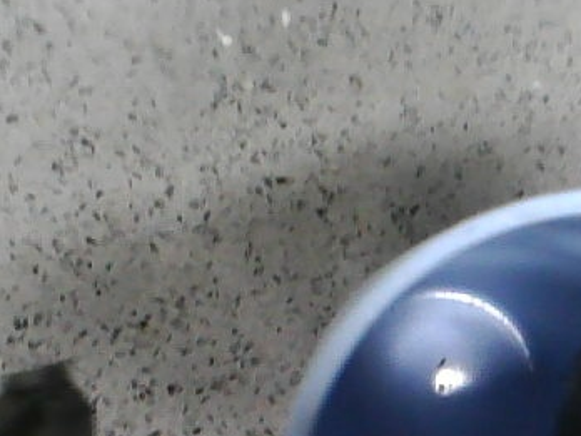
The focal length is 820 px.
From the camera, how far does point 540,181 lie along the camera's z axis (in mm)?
202

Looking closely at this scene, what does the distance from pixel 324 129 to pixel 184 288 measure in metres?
0.052

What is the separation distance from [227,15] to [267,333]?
78 millimetres

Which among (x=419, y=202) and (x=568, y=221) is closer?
(x=568, y=221)

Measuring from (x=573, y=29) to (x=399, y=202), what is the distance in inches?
2.48

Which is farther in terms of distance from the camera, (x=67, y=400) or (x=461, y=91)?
(x=461, y=91)

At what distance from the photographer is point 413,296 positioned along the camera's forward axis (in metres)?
0.198

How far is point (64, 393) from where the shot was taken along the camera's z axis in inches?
4.05

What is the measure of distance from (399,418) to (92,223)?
8.7 cm

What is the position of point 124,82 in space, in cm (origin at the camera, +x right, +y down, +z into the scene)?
(-4.0, -3.2, 20.3)

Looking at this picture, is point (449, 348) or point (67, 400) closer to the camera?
point (67, 400)

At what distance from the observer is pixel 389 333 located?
198mm

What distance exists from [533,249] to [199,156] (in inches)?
3.33

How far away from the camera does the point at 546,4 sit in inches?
8.12

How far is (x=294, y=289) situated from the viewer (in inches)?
7.82

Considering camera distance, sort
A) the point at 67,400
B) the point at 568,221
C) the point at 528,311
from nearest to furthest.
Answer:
the point at 67,400
the point at 568,221
the point at 528,311

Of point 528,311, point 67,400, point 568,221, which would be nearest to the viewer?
point 67,400

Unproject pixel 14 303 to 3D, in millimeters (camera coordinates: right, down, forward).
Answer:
(-65, 20, 197)

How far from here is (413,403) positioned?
7.71 inches

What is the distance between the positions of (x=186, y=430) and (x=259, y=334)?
0.092ft

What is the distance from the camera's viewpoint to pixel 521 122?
0.204 m

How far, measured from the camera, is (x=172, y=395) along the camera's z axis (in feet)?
0.642

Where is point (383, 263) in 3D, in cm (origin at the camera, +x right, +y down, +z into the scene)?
(2.3, 1.1, 19.9)
